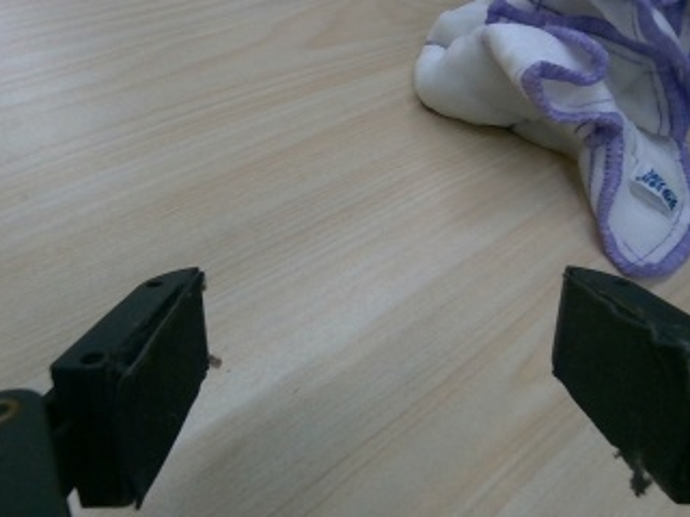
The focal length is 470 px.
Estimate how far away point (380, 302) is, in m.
0.157
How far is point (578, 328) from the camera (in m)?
0.086
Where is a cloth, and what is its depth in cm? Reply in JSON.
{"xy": [578, 98], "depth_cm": 16.9}
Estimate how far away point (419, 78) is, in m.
0.217
